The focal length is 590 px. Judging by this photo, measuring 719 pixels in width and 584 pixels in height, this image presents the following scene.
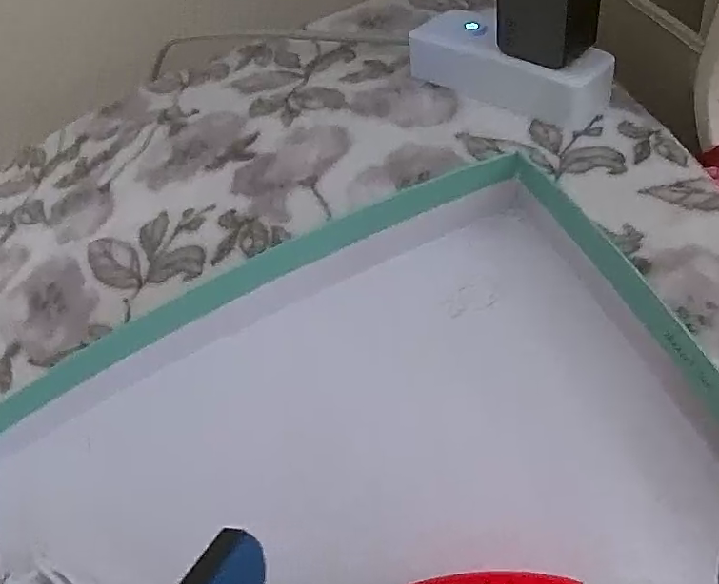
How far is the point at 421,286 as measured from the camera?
232 millimetres

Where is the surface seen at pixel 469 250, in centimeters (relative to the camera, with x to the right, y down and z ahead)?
(4.5, -1.7, 23.9)

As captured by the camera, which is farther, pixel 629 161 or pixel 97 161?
pixel 97 161

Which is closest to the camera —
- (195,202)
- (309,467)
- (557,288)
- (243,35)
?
(309,467)

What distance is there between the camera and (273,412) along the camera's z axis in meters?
0.213

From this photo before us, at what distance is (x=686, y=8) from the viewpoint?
1.040 feet

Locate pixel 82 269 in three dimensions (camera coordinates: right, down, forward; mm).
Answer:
(-155, -16, 299)

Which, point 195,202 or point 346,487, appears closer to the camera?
point 346,487

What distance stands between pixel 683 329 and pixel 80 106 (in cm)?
47.6

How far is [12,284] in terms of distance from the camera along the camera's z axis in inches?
12.30

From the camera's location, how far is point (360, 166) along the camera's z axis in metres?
0.294

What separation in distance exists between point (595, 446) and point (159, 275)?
8.44 inches

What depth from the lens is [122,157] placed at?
1.184ft

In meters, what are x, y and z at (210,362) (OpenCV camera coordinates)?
(-0.061, 0.027, 0.234)

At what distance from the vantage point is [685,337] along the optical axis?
165mm

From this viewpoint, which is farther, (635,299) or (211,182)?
(211,182)

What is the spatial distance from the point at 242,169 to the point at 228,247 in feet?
0.192

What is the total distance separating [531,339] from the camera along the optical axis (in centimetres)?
20.7

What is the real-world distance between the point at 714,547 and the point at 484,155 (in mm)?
205

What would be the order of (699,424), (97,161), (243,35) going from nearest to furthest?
(699,424), (97,161), (243,35)

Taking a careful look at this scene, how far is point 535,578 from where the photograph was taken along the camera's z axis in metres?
0.139

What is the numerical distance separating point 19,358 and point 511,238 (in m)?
0.255

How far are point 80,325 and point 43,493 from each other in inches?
3.48
